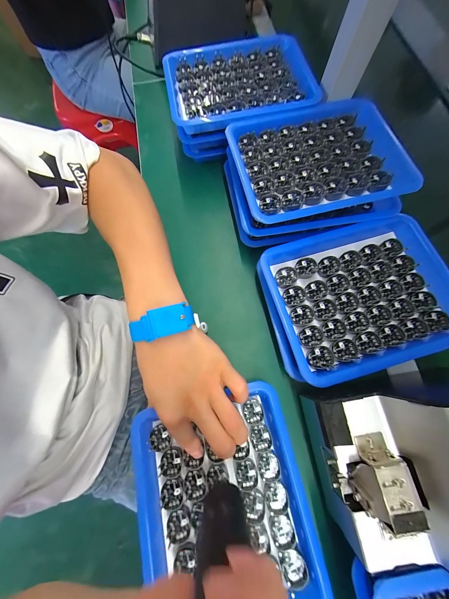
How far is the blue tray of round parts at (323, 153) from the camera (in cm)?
28.1
